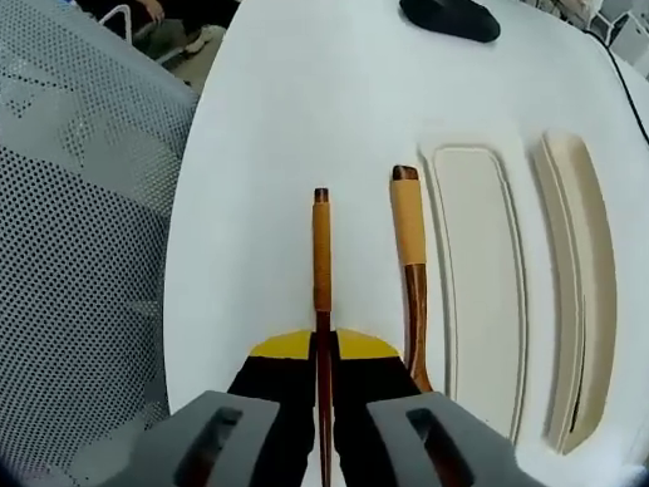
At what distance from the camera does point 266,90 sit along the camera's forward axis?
0.540 ft

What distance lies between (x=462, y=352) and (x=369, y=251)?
79 millimetres

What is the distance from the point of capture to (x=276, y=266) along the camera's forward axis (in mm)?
142

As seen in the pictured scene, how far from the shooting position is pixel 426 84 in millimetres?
156

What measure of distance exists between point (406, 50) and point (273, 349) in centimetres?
22.1

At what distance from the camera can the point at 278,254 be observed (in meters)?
0.143

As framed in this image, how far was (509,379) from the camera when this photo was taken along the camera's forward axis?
11.8cm

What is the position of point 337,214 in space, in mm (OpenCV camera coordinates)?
(7, -16, 145)

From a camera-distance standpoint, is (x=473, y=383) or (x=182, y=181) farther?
(x=182, y=181)

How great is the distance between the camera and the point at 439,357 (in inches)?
4.96

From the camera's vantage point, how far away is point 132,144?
13.9cm

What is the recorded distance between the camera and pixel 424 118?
151 mm

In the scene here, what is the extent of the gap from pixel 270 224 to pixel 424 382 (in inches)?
4.80

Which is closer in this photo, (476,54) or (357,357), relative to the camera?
(357,357)

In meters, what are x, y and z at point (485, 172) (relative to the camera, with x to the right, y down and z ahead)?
(0.102, -0.042, 0.141)

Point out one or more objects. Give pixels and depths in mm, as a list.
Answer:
- black mouse (450, 10): 144 mm
- white table (280, 83): 165 mm
- thin wooden utensil (320, 271): 137 mm
- cream cutlery case tray (475, 271): 132 mm

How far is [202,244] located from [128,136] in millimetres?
96
